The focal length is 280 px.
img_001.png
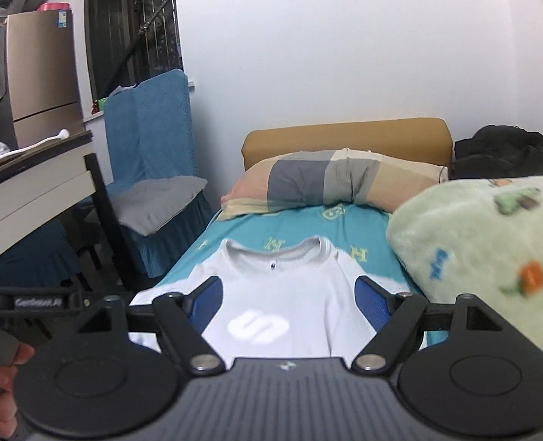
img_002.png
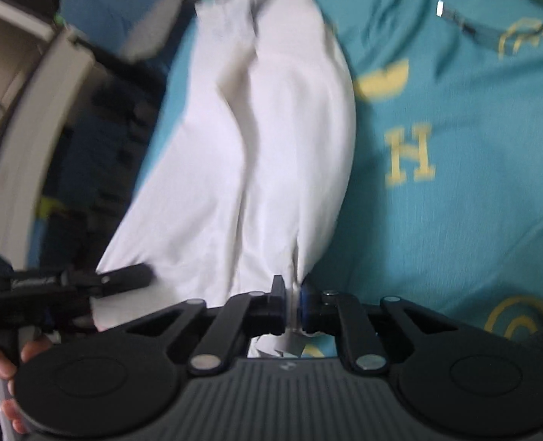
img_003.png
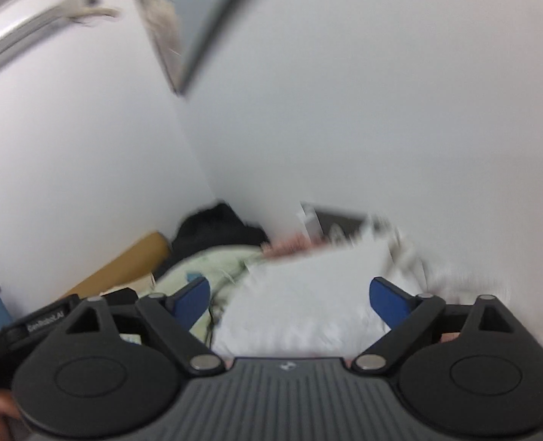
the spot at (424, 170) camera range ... 331mm
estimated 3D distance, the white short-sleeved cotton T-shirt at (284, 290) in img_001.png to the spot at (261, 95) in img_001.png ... 897mm
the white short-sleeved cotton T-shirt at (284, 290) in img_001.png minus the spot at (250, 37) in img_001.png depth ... -529mm
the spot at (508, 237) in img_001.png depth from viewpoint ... 248mm
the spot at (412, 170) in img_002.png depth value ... 197mm
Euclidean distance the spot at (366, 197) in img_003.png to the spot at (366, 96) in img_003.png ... 181mm
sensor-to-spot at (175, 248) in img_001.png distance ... 1084mm
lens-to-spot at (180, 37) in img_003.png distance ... 695mm
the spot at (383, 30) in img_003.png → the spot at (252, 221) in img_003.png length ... 873mm
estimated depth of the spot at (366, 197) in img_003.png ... 469mm
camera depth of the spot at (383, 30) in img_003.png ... 264mm
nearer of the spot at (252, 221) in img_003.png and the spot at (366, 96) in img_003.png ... The spot at (366, 96) in img_003.png
